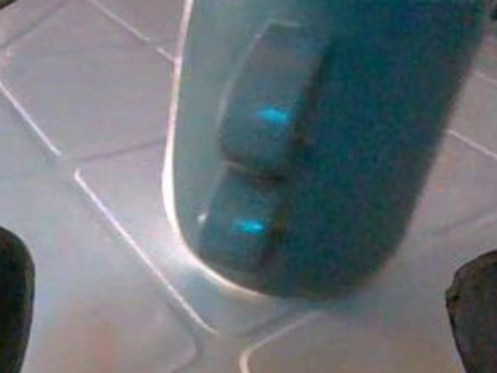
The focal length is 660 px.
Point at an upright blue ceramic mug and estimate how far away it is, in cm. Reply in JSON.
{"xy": [322, 117], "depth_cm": 15.4}
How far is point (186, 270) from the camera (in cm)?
19.1
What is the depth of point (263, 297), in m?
0.186
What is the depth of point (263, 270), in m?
0.175
